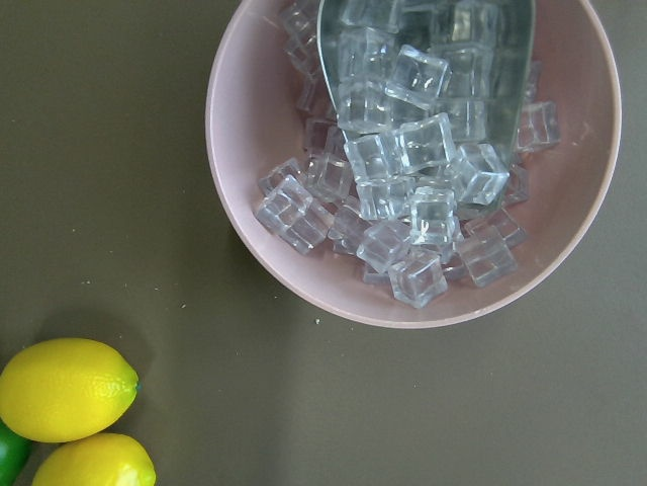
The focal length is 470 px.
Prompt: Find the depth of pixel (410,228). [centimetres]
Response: Looking through the camera, pixel (410,228) is about 25 cm away.

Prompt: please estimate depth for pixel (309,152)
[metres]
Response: The distance from the camera to pixel (309,152) is 0.30 m.

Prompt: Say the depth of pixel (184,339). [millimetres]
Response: The camera sees pixel (184,339) at a depth of 353 mm.

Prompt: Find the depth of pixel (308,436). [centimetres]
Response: The distance from the camera to pixel (308,436) is 35 cm.

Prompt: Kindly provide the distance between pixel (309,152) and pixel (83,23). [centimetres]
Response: Pixel (309,152) and pixel (83,23) sit about 19 cm from each other.

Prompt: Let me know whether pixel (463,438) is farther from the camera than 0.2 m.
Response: yes

